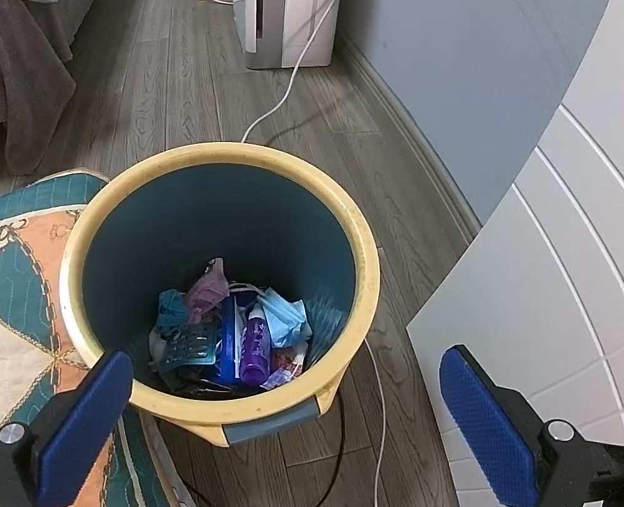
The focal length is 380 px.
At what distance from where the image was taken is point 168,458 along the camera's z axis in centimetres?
30.9

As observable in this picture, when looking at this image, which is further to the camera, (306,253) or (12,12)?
(12,12)

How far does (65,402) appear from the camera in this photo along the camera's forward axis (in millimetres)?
73

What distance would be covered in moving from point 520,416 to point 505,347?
0.307 m

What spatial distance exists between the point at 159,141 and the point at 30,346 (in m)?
0.597

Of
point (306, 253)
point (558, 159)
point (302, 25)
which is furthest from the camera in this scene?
point (302, 25)

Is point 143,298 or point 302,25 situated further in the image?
point 302,25

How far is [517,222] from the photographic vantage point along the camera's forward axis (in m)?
0.306

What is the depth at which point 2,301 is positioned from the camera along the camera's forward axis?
26.8 centimetres

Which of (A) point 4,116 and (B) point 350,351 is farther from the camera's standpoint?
(A) point 4,116

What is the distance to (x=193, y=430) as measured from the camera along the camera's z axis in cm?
22.3

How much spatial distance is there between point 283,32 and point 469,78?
53.7cm

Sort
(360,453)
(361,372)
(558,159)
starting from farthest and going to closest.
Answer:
(361,372)
(360,453)
(558,159)

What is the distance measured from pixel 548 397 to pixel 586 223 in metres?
0.155

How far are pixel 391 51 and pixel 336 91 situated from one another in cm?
19.4

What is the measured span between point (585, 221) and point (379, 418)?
0.376 metres

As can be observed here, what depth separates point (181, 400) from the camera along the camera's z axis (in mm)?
228

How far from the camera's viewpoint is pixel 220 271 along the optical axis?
47.7 cm

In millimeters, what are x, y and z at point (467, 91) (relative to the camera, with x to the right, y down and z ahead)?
(263, -268, 563)

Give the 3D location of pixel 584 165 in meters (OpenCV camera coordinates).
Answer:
(0.200, -0.062, 0.223)

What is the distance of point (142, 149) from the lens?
0.727 m

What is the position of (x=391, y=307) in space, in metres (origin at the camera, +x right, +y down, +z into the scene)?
(0.125, 0.084, 0.591)

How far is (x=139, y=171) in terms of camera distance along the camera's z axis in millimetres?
330
